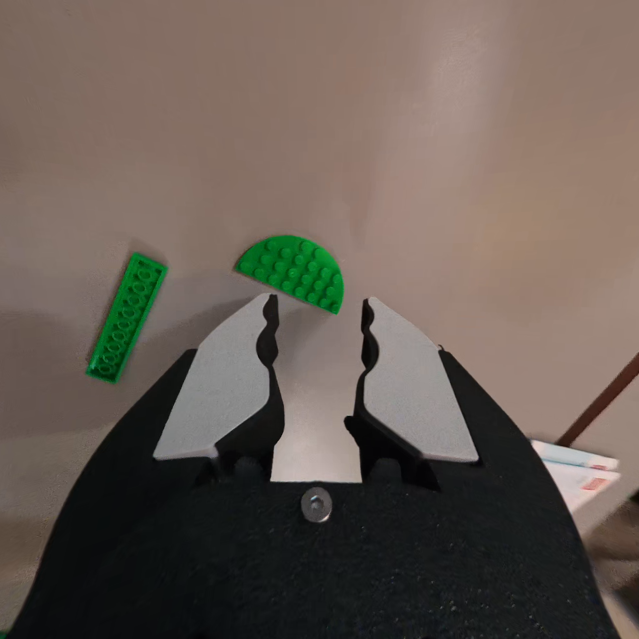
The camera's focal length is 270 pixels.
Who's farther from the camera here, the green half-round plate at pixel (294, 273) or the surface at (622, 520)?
the surface at (622, 520)
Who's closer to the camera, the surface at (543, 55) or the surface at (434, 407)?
the surface at (434, 407)
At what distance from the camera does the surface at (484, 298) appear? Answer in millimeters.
178 mm
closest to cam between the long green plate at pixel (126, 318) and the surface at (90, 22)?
the surface at (90, 22)
